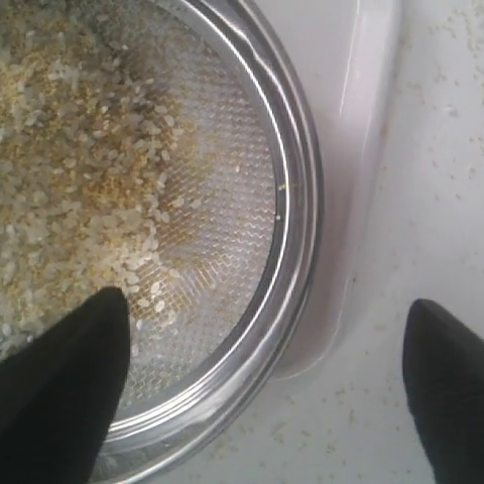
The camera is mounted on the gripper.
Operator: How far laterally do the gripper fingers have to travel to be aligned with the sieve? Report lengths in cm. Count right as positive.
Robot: -1.3
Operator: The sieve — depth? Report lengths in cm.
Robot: 22.4
